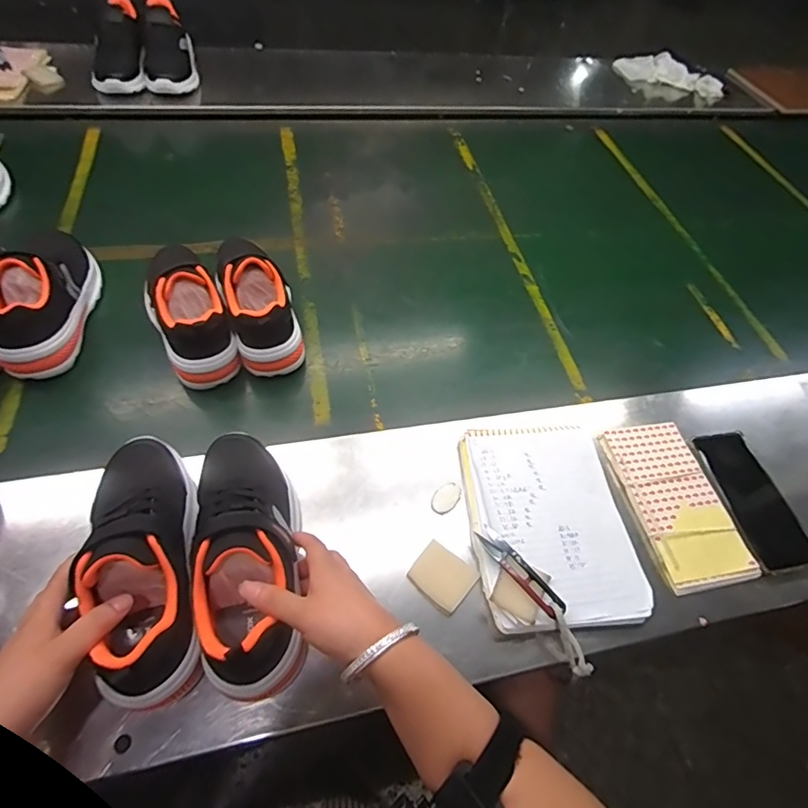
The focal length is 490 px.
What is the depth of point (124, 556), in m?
0.365
